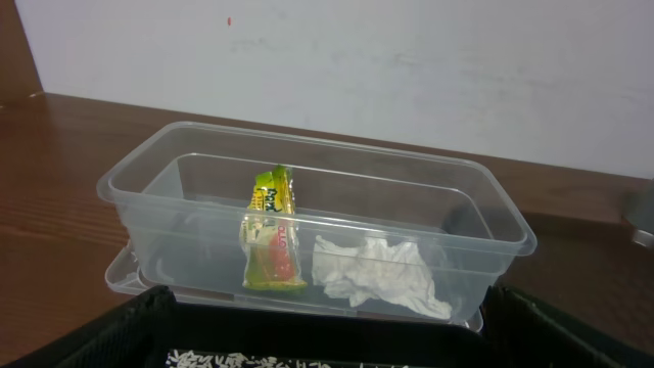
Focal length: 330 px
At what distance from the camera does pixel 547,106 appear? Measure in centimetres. 57.6 centimetres
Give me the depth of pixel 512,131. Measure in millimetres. 602 millimetres
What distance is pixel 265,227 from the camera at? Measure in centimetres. 22.8 centimetres
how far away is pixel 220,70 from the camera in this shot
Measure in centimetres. 57.3 centimetres
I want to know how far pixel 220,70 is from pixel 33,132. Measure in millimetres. 292 millimetres
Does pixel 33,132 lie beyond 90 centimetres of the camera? no
